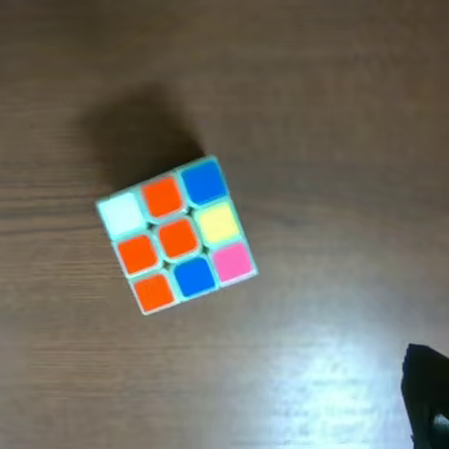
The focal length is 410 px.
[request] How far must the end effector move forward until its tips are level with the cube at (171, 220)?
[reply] 0.090 m in the pointing direction.
